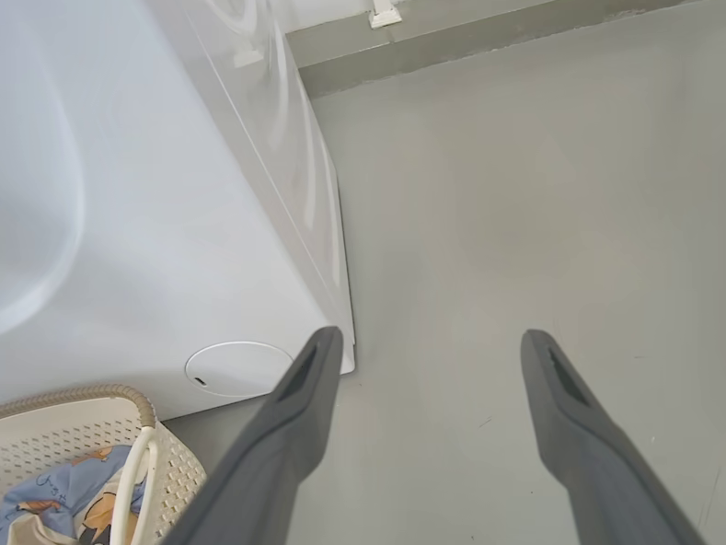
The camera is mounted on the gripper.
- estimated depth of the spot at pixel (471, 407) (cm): 46.1
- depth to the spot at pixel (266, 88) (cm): 42.7
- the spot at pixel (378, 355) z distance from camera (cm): 53.3
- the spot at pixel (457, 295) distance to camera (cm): 55.5
